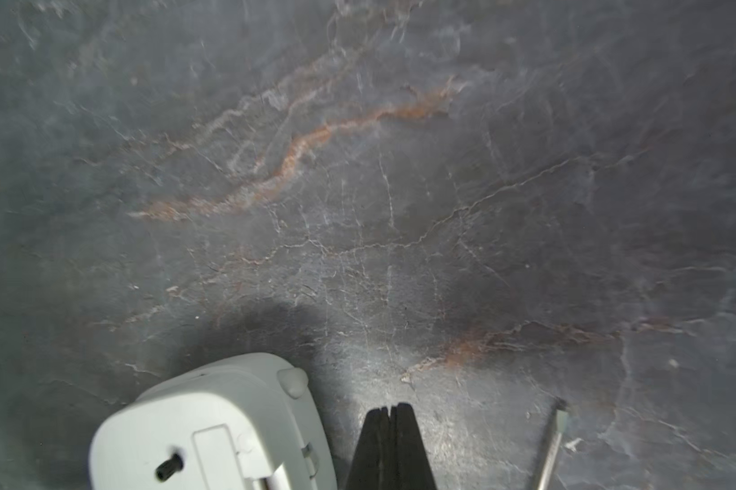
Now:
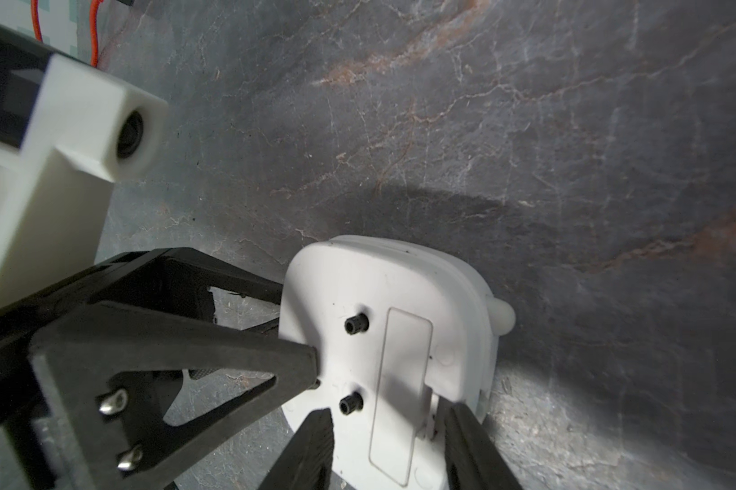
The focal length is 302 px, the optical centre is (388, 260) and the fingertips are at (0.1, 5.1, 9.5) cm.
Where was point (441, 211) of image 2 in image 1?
[277, 341]
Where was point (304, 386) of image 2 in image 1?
out of view
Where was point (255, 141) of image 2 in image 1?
[59, 267]
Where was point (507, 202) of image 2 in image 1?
[329, 332]
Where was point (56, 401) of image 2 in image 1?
out of view
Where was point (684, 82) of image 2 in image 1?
[423, 253]
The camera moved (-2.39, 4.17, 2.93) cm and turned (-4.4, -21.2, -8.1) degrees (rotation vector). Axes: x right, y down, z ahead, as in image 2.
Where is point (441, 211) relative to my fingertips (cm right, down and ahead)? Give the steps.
Same point in image 1: (277, 341)
Lens distortion: small, but non-square pixels can throw off triangulation
Estimated depth ≈ 13.4 cm
Right of the camera ≈ 2.3 cm
Down from the camera ≈ -2.0 cm
From the fingertips = (right, down, depth) − fingertips = (2.3, -2.0, 13.4) − (0.1, 5.1, 9.5) = (2.2, -7.1, 3.9) cm
Between the fingers? no
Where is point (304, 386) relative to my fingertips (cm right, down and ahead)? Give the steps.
Same point in image 1: out of view, so can't triangulate
Estimated depth ≈ 12.3 cm
Right of the camera ≈ -3.4 cm
Down from the camera ≈ 4.8 cm
From the fingertips = (right, down, depth) − fingertips = (-3.4, 4.8, 12.3) − (0.1, 5.1, 9.5) = (-3.5, -0.3, 2.8) cm
Between the fingers? no
